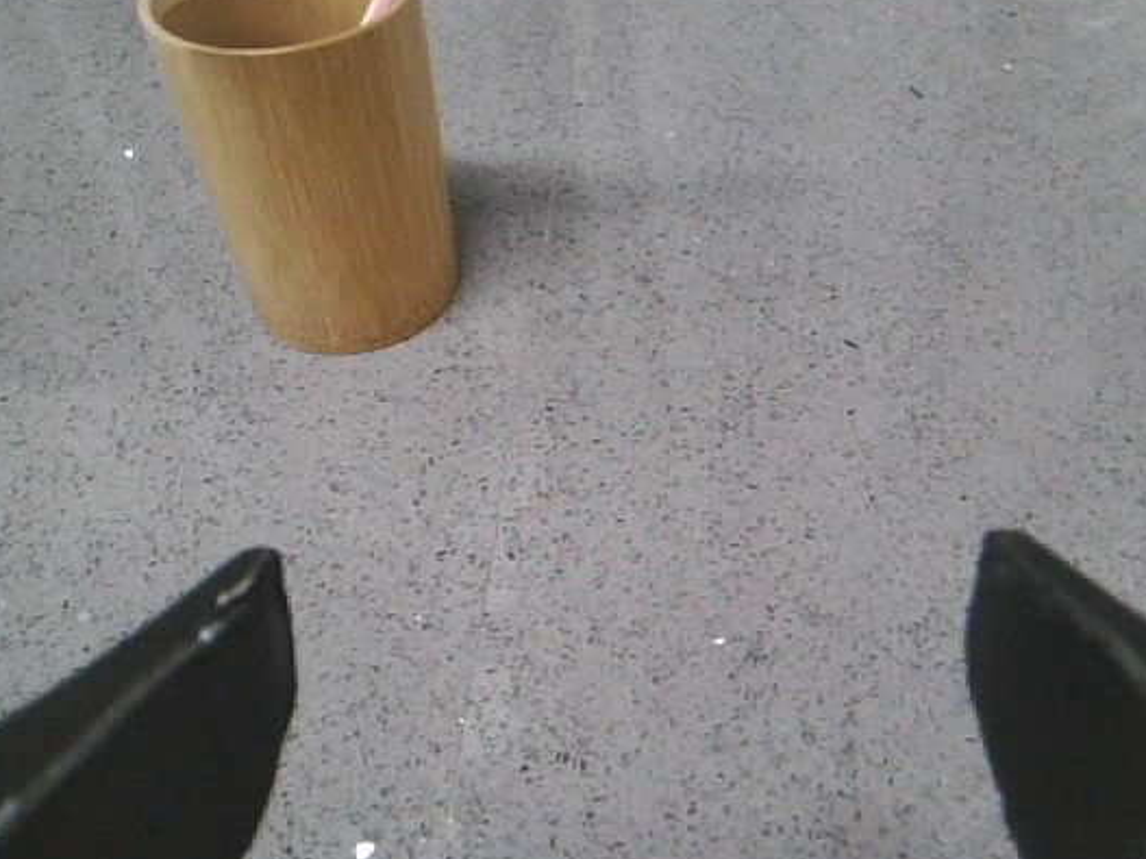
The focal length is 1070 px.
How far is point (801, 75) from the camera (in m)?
0.527
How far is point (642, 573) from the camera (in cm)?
33.5
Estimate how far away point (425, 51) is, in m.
0.341
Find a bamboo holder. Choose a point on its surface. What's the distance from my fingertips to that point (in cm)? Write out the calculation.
Where the fingertips would meet: at (655, 621), depth ≈ 11.7 cm
Bamboo holder: at (303, 103), depth ≈ 31.2 cm
Forward = object depth - fingertip depth = 31.2 - 11.7 = 19.5 cm
Right of the fingertips ≈ -9.7 cm
Down from the fingertips ≈ -9.7 cm
Distance = √(forward² + right² + down²) = √(19.5² + (-9.7)² + (-9.7)²) = 23.8 cm
